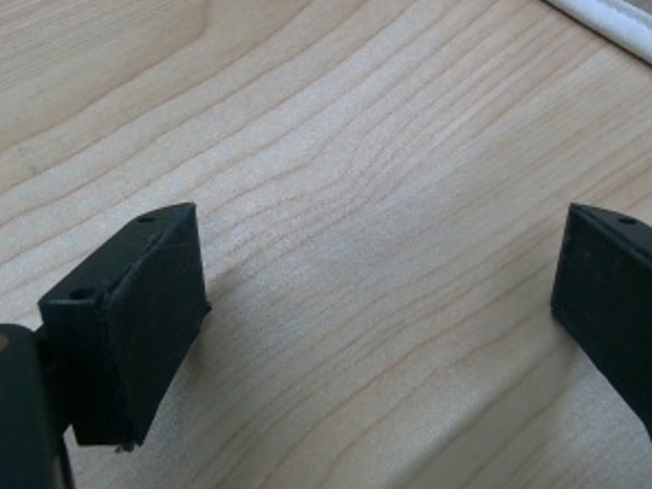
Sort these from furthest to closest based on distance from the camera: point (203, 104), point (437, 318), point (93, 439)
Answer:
1. point (203, 104)
2. point (437, 318)
3. point (93, 439)

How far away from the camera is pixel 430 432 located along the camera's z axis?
0.09 metres

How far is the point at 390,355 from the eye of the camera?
0.325ft

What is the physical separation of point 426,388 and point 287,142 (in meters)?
0.07

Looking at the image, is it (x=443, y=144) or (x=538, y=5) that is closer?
(x=443, y=144)

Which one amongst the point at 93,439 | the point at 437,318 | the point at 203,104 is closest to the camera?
the point at 93,439

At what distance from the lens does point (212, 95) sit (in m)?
0.13

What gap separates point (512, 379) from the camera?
0.315 ft

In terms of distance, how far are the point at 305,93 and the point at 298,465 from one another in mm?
91

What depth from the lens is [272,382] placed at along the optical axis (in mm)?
98

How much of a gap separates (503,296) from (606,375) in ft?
0.09

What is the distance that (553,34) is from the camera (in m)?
0.14

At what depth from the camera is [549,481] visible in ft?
0.29

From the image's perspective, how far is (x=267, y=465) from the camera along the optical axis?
0.299 ft

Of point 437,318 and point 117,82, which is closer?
point 437,318

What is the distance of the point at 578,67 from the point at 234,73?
9.6cm

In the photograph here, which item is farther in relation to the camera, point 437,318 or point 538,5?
point 538,5

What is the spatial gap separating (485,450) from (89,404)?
70 millimetres

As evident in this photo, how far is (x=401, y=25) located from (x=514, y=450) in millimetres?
115

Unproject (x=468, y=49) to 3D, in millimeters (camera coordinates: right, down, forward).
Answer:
(40, -56, 134)

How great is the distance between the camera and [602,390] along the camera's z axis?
0.09 meters

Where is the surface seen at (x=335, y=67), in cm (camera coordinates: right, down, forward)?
(0.3, -4.9, 13.2)

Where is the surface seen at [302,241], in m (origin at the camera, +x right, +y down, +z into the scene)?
(-0.005, -0.001, 0.111)
